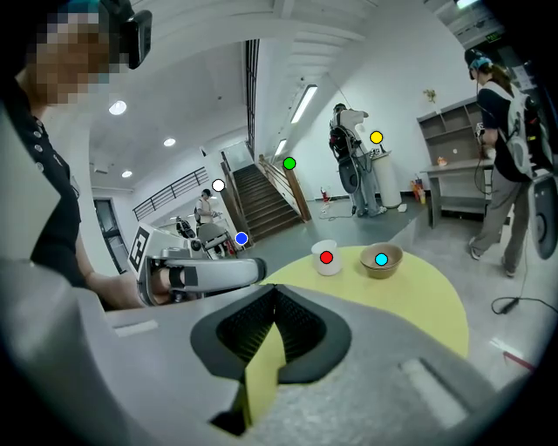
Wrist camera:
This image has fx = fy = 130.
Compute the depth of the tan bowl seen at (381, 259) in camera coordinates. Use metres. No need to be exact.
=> 0.3 m
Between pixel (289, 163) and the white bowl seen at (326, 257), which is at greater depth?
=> Pixel (289, 163)
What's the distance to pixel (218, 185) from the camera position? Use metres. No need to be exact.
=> 2.4 m
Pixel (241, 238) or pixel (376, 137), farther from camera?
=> Pixel (241, 238)
